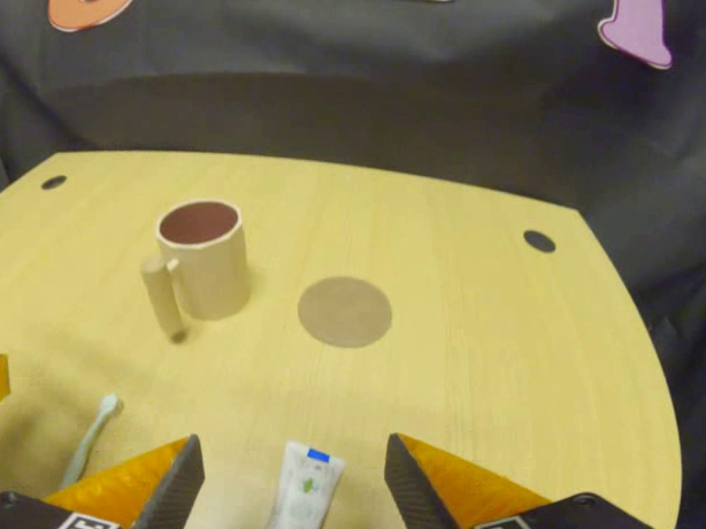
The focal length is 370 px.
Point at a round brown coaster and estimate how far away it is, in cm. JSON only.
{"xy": [340, 306], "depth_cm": 35.9}
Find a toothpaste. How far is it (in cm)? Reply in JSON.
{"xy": [311, 469], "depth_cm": 22.4}
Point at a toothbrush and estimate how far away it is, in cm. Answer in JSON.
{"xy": [110, 406], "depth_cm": 25.3}
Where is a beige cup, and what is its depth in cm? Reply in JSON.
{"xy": [198, 280], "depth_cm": 30.3}
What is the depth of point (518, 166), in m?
0.504
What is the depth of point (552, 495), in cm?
20.6
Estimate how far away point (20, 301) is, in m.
0.339
